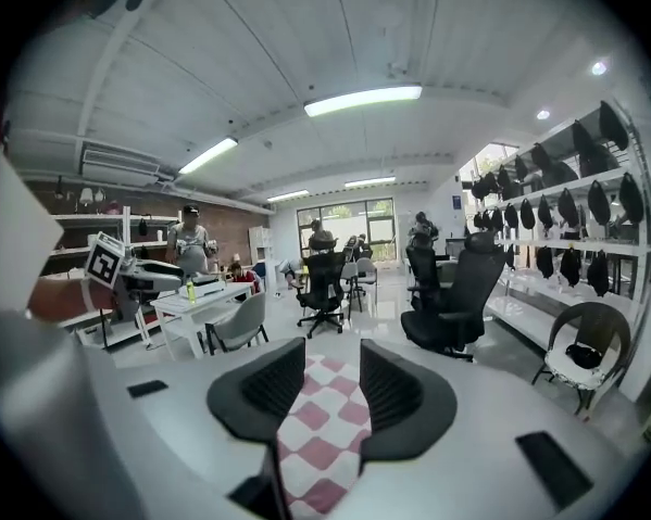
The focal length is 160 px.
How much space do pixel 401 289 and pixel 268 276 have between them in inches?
147.80

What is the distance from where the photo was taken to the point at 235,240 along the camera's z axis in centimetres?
458.4

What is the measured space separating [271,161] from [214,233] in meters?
2.456

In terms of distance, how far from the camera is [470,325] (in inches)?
32.48

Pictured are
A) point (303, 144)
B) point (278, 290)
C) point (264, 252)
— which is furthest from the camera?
point (264, 252)

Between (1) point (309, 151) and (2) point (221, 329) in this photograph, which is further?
(1) point (309, 151)

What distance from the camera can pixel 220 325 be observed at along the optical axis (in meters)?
0.965

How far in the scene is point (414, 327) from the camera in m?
1.058

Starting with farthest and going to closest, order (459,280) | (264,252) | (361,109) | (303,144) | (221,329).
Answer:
(264,252) → (303,144) → (361,109) → (459,280) → (221,329)

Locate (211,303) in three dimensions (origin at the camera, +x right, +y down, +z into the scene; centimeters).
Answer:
(-86.6, 32.7, 108.7)

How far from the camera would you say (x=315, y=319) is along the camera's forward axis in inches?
85.97

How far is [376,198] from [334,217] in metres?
1.437

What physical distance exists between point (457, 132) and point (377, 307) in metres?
3.321

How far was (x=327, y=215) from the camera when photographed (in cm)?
507.0

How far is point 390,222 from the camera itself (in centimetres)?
462.3

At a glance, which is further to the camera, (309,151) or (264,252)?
(264,252)

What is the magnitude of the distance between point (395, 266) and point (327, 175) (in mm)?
3255

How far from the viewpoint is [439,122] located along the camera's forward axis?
171.4cm

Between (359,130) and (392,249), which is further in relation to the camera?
(392,249)

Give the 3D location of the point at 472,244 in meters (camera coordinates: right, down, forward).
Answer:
(1.186, -0.125, 1.047)

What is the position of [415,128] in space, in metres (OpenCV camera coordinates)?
(1.423, -2.118, 1.986)

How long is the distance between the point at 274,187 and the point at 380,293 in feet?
11.862

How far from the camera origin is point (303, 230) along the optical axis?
208.98 inches
